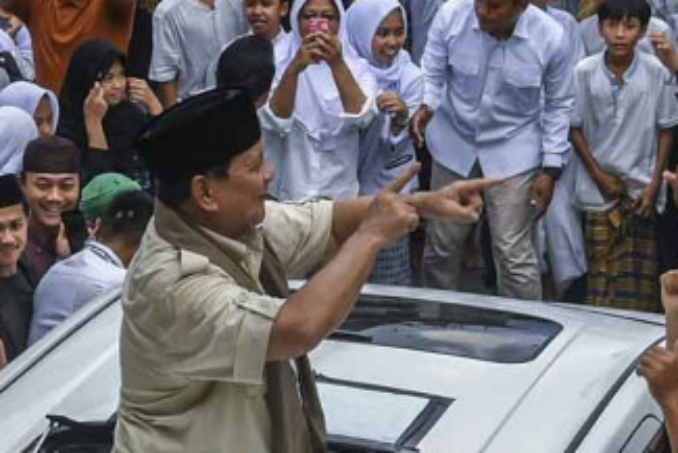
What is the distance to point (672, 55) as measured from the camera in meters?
9.23

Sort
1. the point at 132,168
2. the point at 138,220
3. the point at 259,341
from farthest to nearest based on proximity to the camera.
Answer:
1. the point at 132,168
2. the point at 138,220
3. the point at 259,341

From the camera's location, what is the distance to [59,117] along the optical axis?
354 inches

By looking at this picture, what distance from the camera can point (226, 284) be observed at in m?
4.43

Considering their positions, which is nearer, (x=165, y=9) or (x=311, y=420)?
(x=311, y=420)

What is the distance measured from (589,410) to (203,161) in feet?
3.04

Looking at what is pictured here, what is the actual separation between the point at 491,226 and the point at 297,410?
4658mm

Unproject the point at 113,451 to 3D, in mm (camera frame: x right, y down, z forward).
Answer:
(-452, 452, 4573)

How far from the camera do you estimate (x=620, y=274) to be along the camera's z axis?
9.16 m

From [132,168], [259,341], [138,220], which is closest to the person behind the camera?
[259,341]

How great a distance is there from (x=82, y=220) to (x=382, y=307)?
9.53 feet

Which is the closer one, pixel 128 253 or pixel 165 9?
pixel 128 253

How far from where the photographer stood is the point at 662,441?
4.71 metres

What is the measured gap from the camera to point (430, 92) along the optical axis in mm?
9064

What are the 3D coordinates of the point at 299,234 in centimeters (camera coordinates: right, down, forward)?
(-9, 2, 493)

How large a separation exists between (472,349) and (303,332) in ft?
2.39

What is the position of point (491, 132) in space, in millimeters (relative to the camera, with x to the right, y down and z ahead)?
(605, -373, 9001)

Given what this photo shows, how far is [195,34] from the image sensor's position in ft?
31.1

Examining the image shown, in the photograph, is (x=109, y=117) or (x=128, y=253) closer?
(x=128, y=253)

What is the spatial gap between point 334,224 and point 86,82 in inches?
158

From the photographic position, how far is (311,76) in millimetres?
8850

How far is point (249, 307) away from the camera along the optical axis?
14.2 feet

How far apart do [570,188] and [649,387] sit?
4543 millimetres
